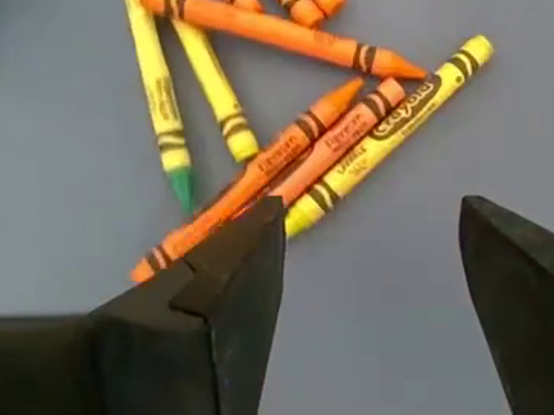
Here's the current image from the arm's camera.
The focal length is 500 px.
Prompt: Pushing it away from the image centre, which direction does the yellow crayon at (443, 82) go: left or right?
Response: right

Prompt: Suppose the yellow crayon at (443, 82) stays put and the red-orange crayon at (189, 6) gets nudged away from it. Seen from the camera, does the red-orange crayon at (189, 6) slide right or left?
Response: left

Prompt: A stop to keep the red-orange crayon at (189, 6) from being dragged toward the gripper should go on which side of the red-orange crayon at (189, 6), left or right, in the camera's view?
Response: right

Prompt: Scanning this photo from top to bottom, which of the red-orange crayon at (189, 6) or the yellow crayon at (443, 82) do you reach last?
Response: the yellow crayon

